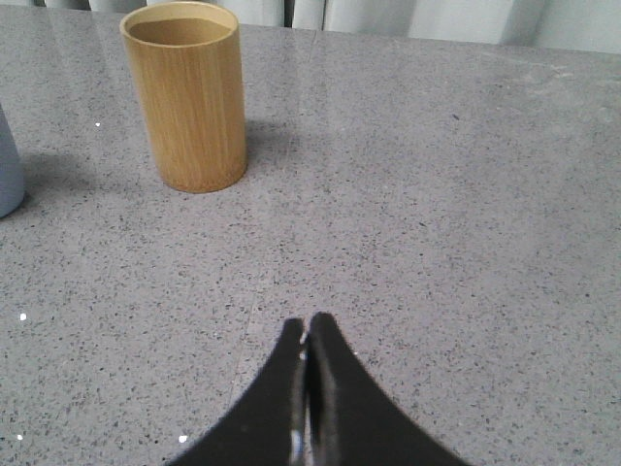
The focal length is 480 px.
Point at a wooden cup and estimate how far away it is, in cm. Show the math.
Position in the image: (206, 160)
Edge pixels: (142, 108), (241, 82)
Apparent size = sqrt((241 - 142)**2 + (108 - 82)**2) = 102 px
Real size ~ 7.4 cm
Distance = focal length * real size / apparent size = 480 * 7.4 / 102 = 34.8 cm
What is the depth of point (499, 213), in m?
0.40
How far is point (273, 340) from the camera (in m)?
0.31
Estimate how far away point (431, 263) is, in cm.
35.9
